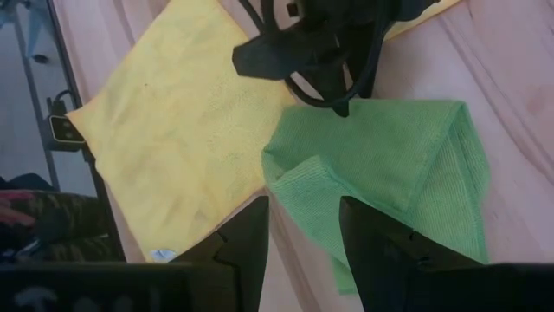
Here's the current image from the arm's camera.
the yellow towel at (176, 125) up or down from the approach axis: down
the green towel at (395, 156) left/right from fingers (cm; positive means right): +10.1
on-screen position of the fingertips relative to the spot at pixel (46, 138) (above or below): below
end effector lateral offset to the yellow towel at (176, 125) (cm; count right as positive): -14.6
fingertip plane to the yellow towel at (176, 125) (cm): 26.8
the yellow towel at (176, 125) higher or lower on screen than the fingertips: higher
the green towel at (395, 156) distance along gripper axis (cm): 15.6
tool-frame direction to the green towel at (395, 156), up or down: down
